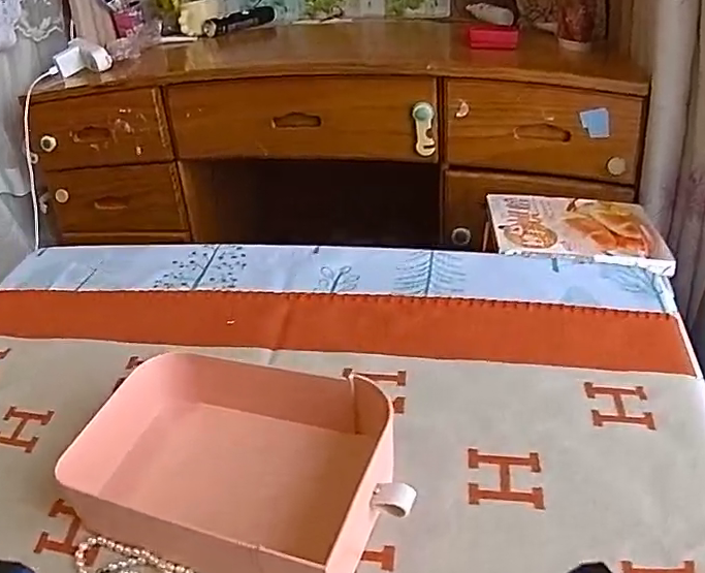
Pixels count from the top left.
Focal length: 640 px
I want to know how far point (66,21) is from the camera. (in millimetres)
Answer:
1313 mm
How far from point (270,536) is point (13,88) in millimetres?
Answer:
1306 mm
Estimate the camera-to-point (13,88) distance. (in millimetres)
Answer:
1241 mm
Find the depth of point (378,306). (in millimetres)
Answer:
518 mm
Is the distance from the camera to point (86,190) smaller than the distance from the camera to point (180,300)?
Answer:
No
